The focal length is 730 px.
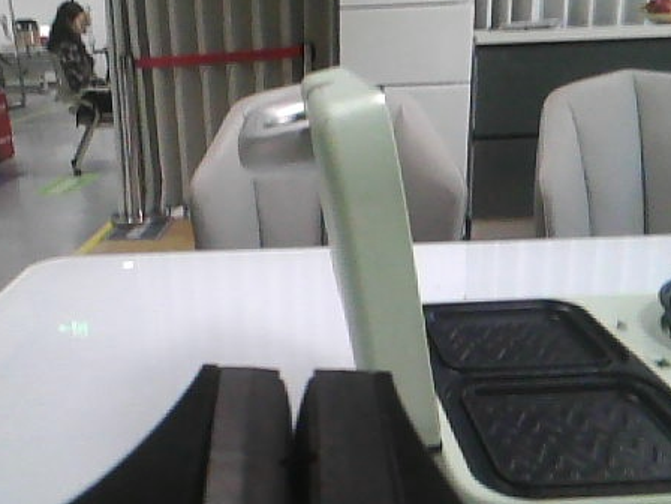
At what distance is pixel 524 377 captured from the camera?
471 millimetres

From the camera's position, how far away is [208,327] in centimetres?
71.0

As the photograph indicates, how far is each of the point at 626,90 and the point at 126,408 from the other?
47.36 inches

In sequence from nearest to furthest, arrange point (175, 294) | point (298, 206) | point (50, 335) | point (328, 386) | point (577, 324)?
point (328, 386) < point (577, 324) < point (50, 335) < point (175, 294) < point (298, 206)

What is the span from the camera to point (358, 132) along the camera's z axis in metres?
0.30

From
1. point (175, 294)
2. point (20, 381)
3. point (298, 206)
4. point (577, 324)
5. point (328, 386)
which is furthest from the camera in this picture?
point (298, 206)

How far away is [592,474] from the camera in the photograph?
0.38 metres

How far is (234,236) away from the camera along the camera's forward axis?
132.9cm

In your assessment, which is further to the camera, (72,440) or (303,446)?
(72,440)

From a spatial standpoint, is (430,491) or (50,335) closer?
(430,491)

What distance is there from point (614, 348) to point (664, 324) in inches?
2.17

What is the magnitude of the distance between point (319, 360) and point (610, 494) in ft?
1.02

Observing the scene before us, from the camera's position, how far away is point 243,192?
1343mm

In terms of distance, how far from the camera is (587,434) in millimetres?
418

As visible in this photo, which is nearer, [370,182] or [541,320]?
[370,182]

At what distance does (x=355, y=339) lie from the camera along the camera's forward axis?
13.29 inches

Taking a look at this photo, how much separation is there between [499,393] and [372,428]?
0.38m

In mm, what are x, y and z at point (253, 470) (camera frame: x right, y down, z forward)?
(-10, 27, 89)

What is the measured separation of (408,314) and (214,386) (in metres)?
0.22

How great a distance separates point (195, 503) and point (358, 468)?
20 mm

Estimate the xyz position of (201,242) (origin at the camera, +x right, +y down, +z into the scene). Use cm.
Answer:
(-24.0, -1.7, 130.1)

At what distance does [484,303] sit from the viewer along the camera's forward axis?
600mm

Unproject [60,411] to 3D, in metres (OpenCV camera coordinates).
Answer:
(-0.213, 0.124, 0.561)
